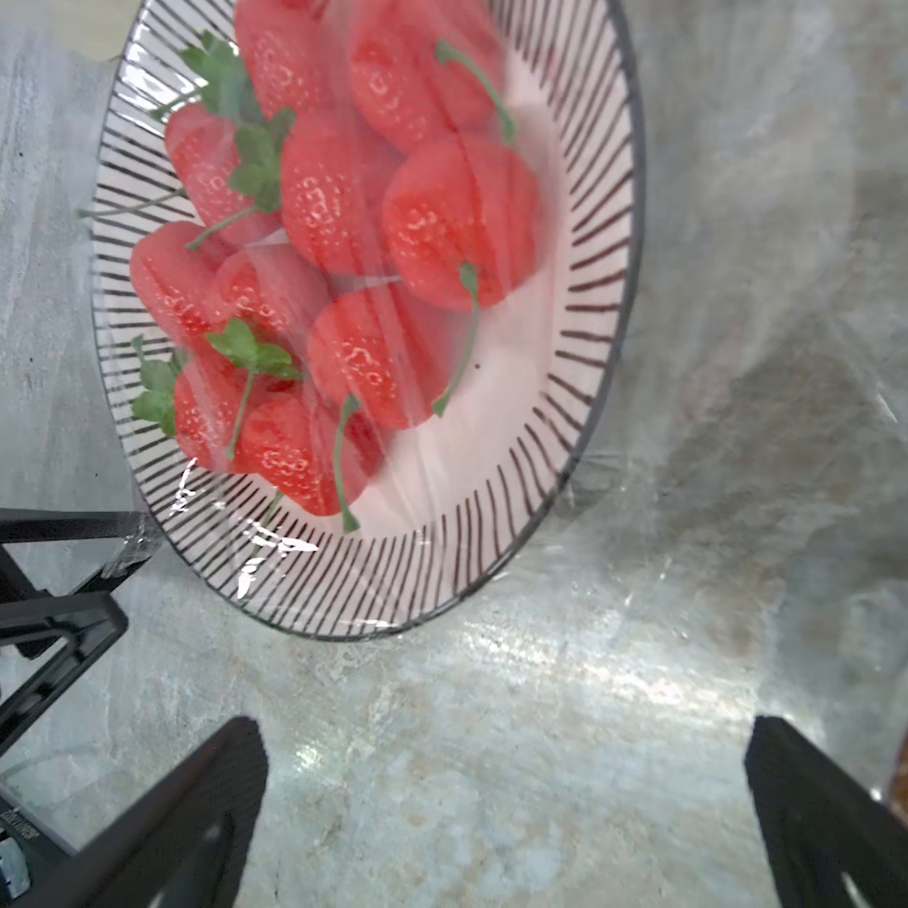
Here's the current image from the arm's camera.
**Estimate the left/right move needed to align the gripper with the strawberry plate located at column 449, row 483. Answer in meters.**
0.022 m left

**Teleop question: on the wrist feed, do I drive up or down to aim at the strawberry plate located at column 449, row 483?**
up

**if the hand moves 0.2 m straight ahead, does it still fall short of the strawberry plate located at column 449, row 483**
no

